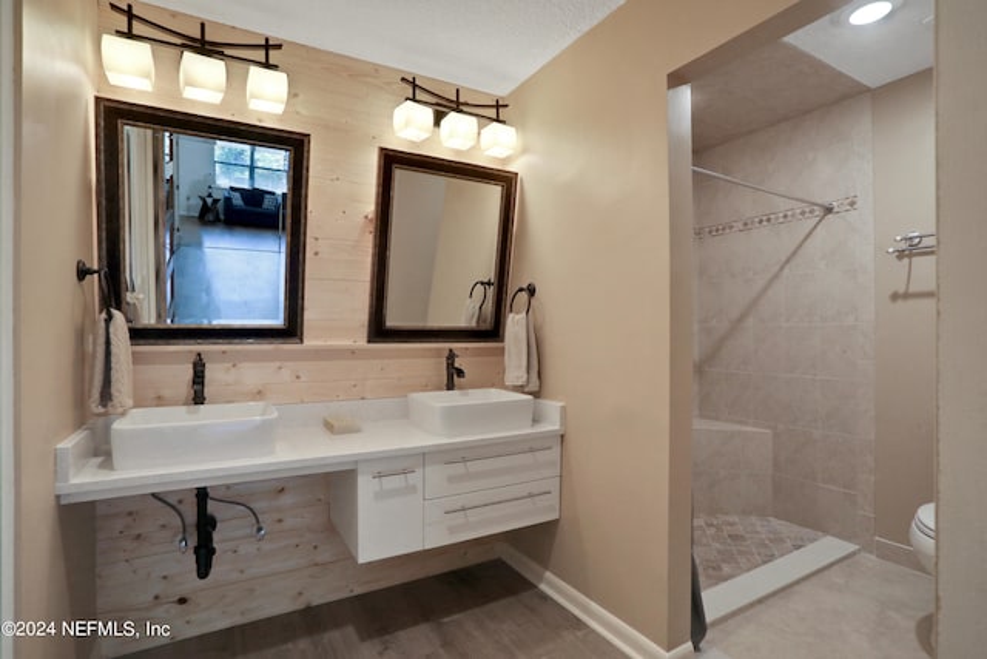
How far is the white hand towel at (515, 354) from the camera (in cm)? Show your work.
Edge pixels: (516, 312), (515, 387)
Actual span ≈ 36.4 cm
Span in pixels = √((516 − 515)² + (387 − 312)²) = 75 px
Focal length ≈ 490 px
Distance = focal length × actual span / span in pixels = 490 × 36.4 / 75 = 237.8 cm
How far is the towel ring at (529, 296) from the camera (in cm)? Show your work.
Edge pixels: (533, 283), (509, 312)
Actual span ≈ 19.5 cm
Span in pixels = √((533 − 509)² + (312 − 283)²) = 38 px
Distance = focal length × actual span / span in pixels = 490 × 19.5 / 38 = 251.4 cm
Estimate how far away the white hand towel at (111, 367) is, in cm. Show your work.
Edge pixels: (111, 308), (111, 414)
Actual span ≈ 35.1 cm
Span in pixels = 414 − 308 = 106 px
Distance = focal length × actual span / span in pixels = 490 × 35.1 / 106 = 162.3 cm
